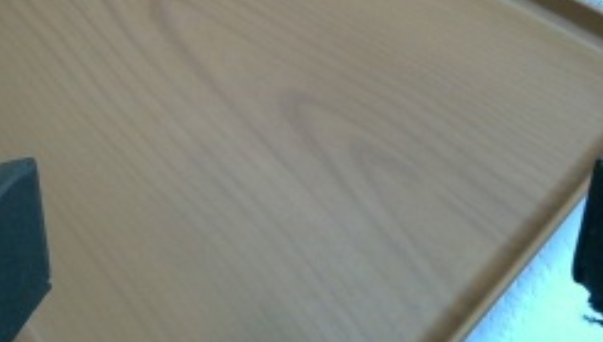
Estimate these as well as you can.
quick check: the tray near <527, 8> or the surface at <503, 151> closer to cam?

The surface at <503, 151>

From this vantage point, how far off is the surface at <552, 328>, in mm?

Around 183 mm

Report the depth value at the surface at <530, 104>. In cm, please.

Around 22.6 cm

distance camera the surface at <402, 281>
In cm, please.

Around 18.9 cm

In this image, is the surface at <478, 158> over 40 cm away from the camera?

No

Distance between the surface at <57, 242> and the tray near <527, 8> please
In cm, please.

Around 22.9 cm

